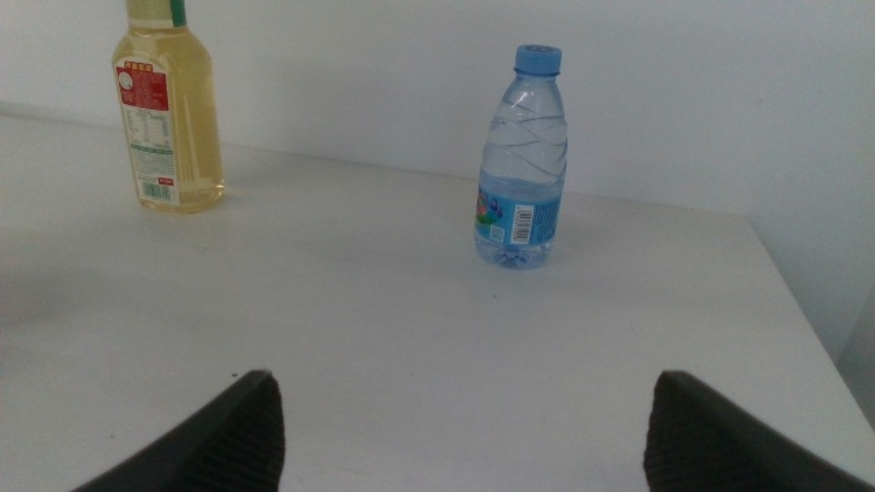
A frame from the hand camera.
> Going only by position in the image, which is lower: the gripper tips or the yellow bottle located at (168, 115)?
In the image, the gripper tips appear lower than the yellow bottle located at (168, 115).
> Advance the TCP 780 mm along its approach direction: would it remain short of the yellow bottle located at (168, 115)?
no
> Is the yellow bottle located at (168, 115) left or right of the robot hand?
It's left for the yellow bottle located at (168, 115).
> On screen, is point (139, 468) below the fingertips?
Yes.
